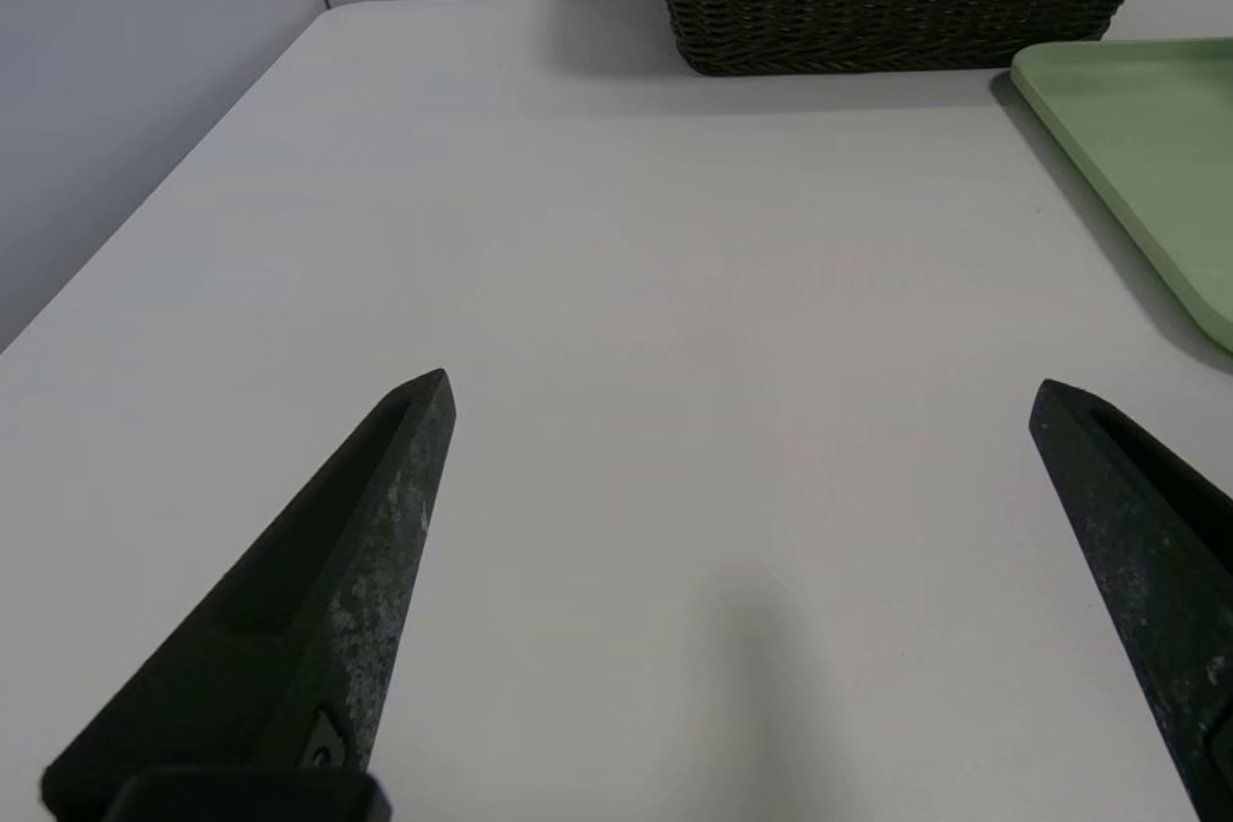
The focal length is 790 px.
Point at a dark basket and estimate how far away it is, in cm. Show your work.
Pixel: (759, 24)
Edges: (673, 26), (1106, 26)
Size in the image = 1106 - 673 = 433 px
True size ≈ 23.3 cm
Depth = focal length × true size / size in the image = 790 × 23.3 / 433 = 42.5 cm
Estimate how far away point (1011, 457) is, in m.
0.228
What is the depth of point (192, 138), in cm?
43.1
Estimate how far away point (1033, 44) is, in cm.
42.5
